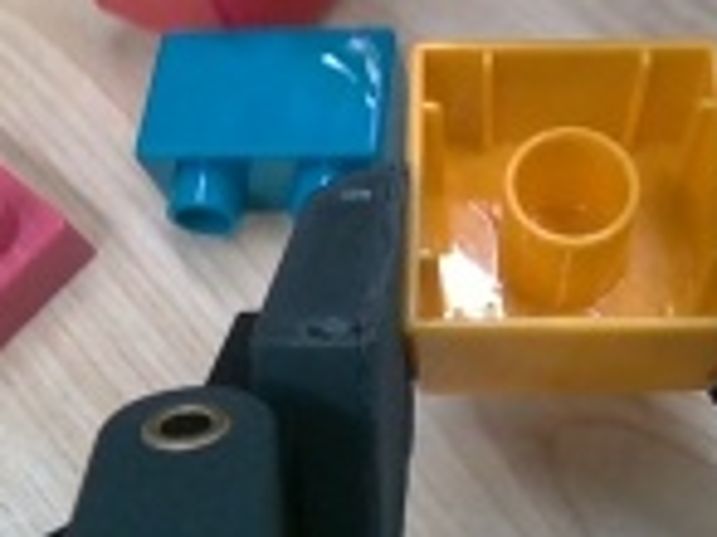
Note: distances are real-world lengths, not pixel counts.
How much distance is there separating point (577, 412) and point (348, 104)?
0.047 meters

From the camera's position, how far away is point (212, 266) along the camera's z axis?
0.144m

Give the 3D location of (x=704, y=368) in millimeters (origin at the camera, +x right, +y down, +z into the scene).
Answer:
(30, 9, 90)

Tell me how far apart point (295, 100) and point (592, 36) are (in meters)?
0.045

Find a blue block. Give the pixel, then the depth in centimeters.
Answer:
(260,114), 13.3 centimeters

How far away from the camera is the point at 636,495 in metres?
0.120

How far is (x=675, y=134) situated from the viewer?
0.331 feet

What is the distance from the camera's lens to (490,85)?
9.7 centimetres

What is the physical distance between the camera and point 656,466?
121 mm

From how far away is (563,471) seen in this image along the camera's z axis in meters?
0.123

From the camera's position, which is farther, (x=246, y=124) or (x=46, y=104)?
(x=46, y=104)

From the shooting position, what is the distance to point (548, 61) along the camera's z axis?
95 millimetres

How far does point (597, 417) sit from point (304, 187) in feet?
0.148

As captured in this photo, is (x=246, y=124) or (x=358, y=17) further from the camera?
(x=358, y=17)

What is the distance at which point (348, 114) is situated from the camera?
0.131m

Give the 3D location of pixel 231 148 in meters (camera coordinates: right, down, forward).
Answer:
(-0.015, -0.015, 0.132)
